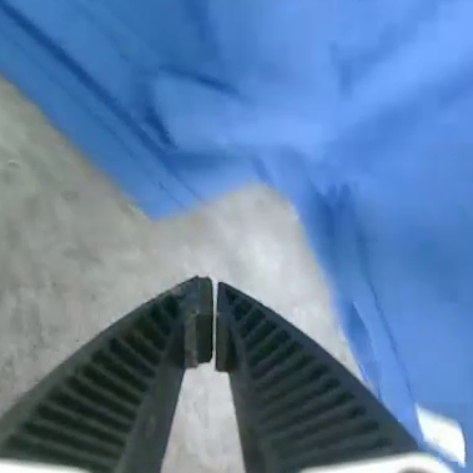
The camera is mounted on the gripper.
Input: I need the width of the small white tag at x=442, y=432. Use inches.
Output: Roughly 0.5 in.
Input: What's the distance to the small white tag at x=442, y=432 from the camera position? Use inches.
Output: That's 9.4 in.
